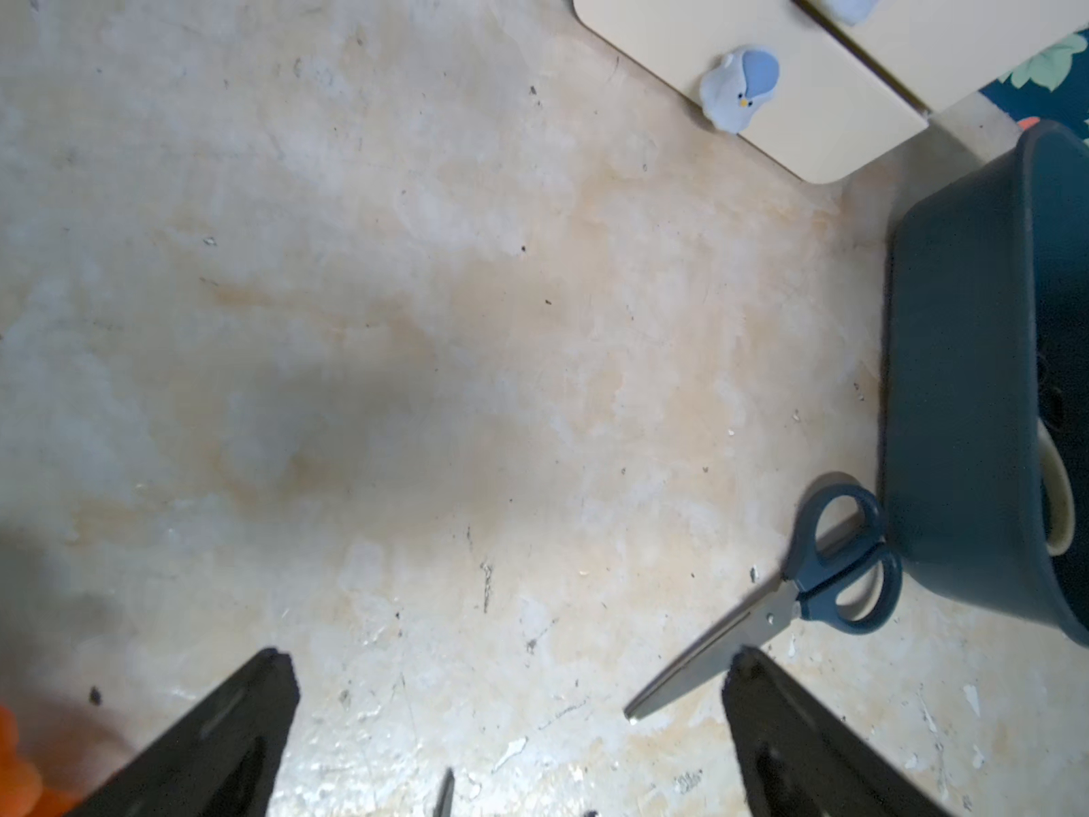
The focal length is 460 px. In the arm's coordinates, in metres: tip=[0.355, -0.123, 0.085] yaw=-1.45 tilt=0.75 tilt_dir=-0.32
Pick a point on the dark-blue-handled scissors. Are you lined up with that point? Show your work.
Dark-blue-handled scissors: pixel (818, 577)
Going straight down, the gripper lands at: (444, 605)
Error right in the image ≈ 0.173 m
Error up in the image ≈ 0.001 m
Image right, in the arm's axes = (cos(yaw), sin(yaw)) = (cos(-1.45), sin(-1.45)) = (0.121, -0.993)
Image up, in the arm's axes = (-sin(yaw), cos(yaw)) = (0.993, 0.121)
Move = error right × image right + error up × image up = 0.173 × (0.121, -0.993) + 0.001 × (0.993, 0.121) = (0.022, -0.172) m
Target = tip + move = (0.355, -0.123) + (0.022, -0.172) = (0.377, -0.295) m
Distance to move = √(0.022² + (-0.172)²) = 0.173 m
Lined up (within 0.02 m)? 0.173 ≥ 0.02, so no
